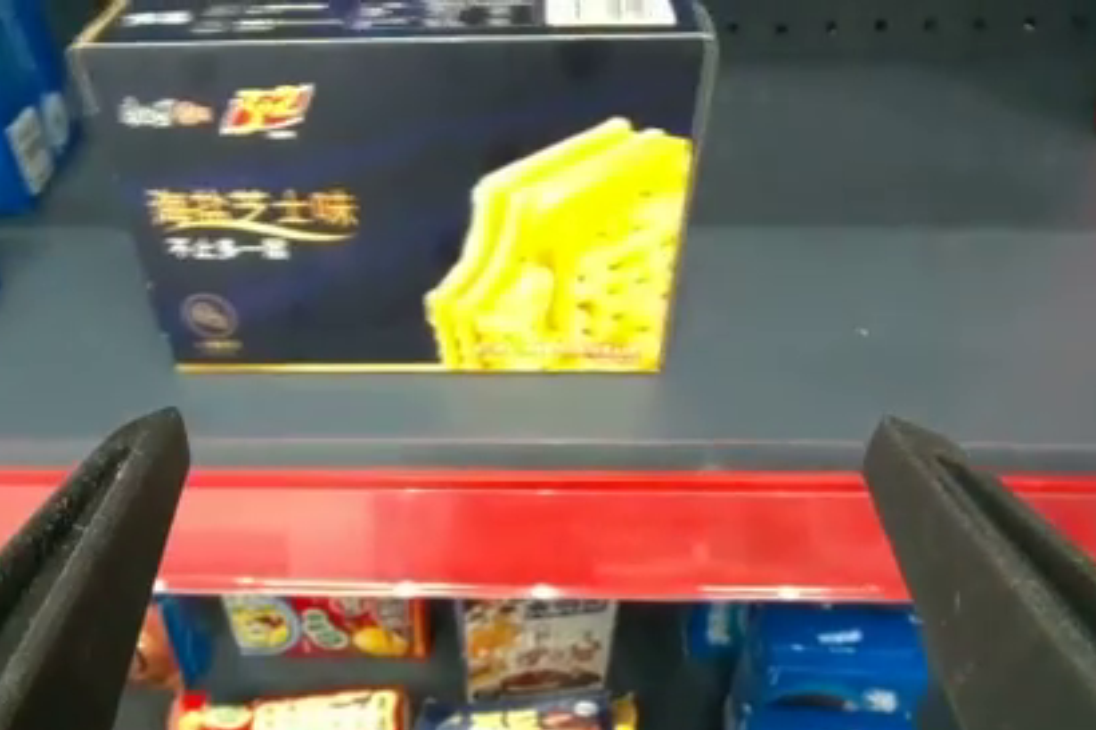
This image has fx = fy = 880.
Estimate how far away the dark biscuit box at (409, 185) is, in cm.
24.4
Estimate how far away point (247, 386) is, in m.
0.28
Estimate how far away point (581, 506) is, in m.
0.25
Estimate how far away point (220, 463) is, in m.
0.27
